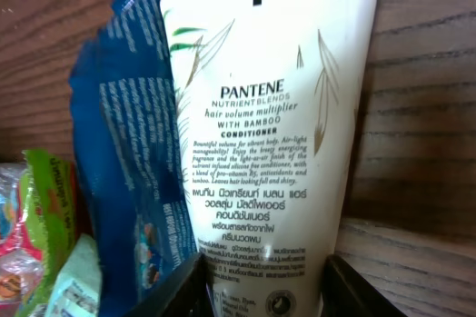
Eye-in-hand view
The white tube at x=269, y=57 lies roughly 7 cm from the fingertips.
